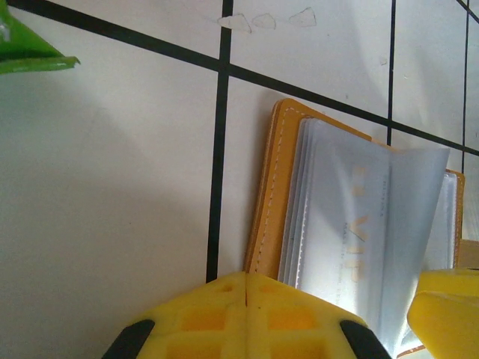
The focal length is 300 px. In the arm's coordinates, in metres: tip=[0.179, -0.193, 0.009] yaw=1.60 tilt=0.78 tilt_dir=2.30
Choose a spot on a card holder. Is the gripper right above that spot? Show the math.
Card holder: pixel (266, 202)
Spot straight below the gripper: (236, 286)
Error right in the picture ≈ 0.007 m
Error up in the picture ≈ 0.027 m
Picture right, in the arm's axes = (cos(yaw), sin(yaw)) = (cos(1.60), sin(1.60)) = (-0.029, 1.000)
Picture up, in the arm's axes = (-sin(yaw), cos(yaw)) = (-1.000, -0.029)
Move = error right × picture right + error up × picture up = 0.007 × (-0.029, 1.000) + 0.027 × (-1.000, -0.029) = (-0.027, 0.006) m
Target = tip + move = (0.179, -0.193) + (-0.027, 0.006) = (0.152, -0.187) m
Distance to move = √((-0.027)² + 0.006²) = 0.028 m
Lined up (within 0.02 m)? 0.028 ≥ 0.02, so no
